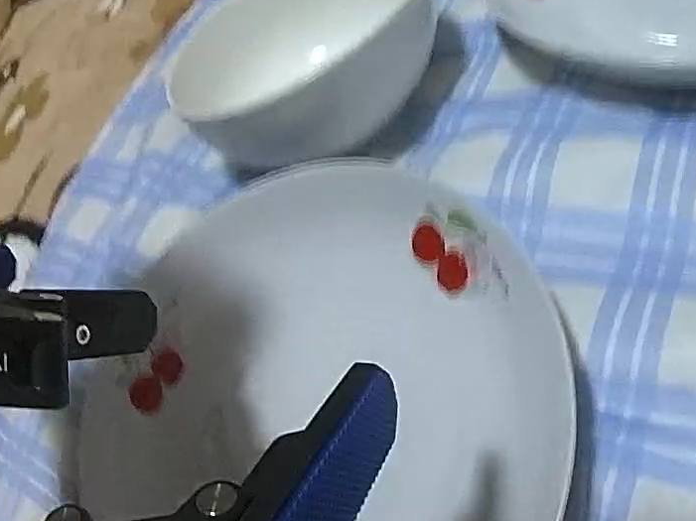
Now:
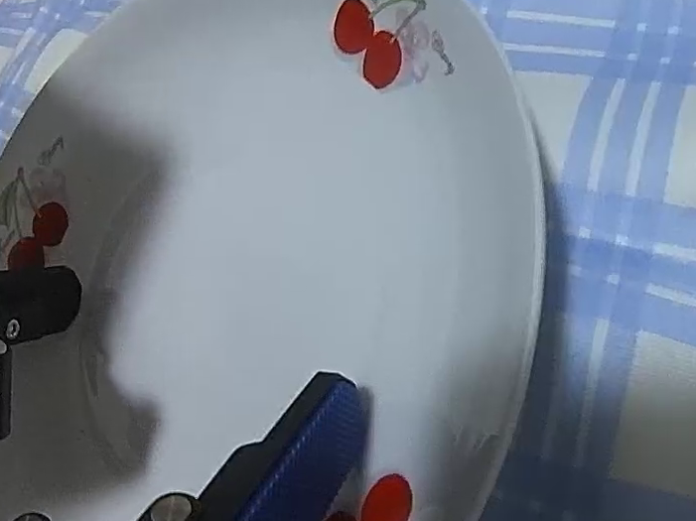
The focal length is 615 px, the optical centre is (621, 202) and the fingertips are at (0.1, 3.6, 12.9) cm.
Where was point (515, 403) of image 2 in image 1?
out of view
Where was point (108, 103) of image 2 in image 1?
[216, 276]
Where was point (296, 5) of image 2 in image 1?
[379, 223]
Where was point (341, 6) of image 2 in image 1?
[417, 228]
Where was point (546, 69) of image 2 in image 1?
[572, 283]
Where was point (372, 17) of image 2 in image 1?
[443, 240]
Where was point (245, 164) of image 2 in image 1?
[344, 343]
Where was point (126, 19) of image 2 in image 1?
[231, 214]
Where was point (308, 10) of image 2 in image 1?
[389, 227]
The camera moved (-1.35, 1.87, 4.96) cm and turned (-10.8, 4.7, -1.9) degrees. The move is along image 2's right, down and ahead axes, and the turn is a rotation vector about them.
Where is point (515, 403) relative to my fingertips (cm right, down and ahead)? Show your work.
Same point in image 1: out of view, so can't triangulate
Depth ≈ 8.9 cm
Right of the camera ≈ -1.6 cm
Down from the camera ≈ 3.1 cm
From the fingertips = (right, down, depth) - fingertips = (-1.6, 3.1, 8.9) - (0.1, 3.6, 12.9) = (-1.7, -0.5, -4.0) cm
Between the fingers? maybe
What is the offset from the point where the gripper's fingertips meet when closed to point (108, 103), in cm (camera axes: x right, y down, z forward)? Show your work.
Same point in image 1: (216, 276)
Lens distortion: too large to triangulate
Depth ≈ 14.4 cm
Right of the camera ≈ -16.5 cm
Down from the camera ≈ -3.2 cm
From the fingertips = (right, down, depth) - fingertips = (-16.5, -3.2, 14.4) - (0.1, 3.6, 12.9) = (-16.6, -6.8, 1.5) cm
Between the fingers? no
